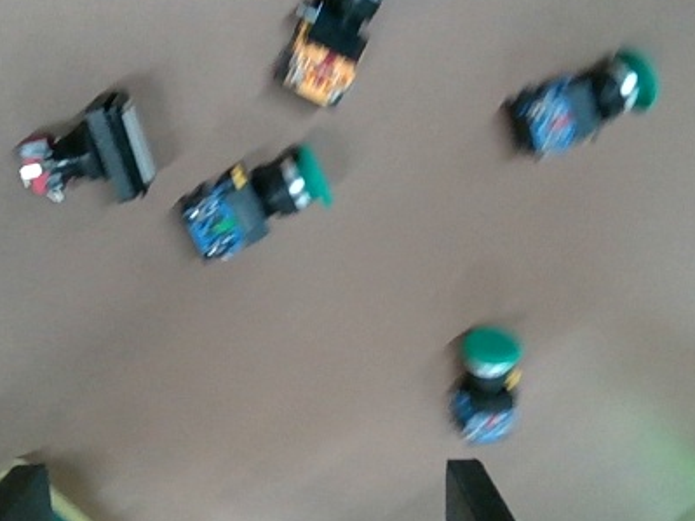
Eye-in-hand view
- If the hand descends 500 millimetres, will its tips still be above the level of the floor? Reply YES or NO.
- NO
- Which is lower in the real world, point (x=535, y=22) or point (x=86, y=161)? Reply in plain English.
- The one that's lower is point (x=535, y=22).
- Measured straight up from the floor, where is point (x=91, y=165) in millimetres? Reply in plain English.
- Point (x=91, y=165) is 26 millimetres above the floor.
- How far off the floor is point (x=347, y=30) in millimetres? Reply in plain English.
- Measured up from the floor, point (x=347, y=30) is at 26 millimetres.
